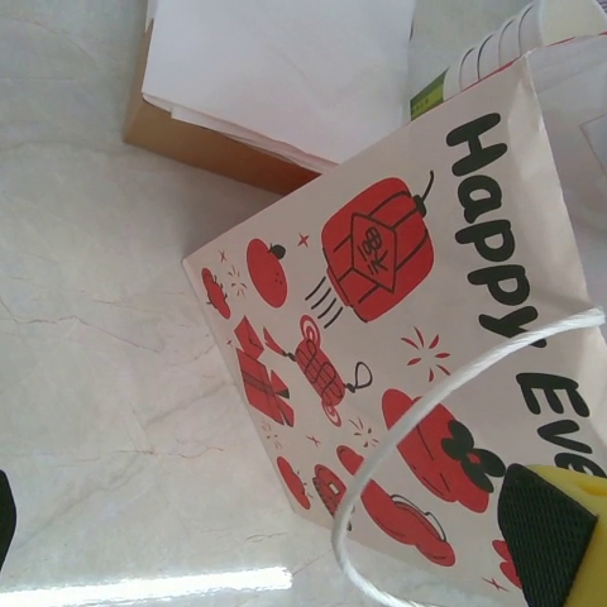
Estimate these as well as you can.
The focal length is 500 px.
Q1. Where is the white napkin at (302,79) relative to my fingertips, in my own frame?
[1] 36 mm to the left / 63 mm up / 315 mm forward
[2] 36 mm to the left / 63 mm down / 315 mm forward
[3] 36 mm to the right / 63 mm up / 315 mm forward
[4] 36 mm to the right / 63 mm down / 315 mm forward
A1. [3] 36 mm to the right / 63 mm up / 315 mm forward

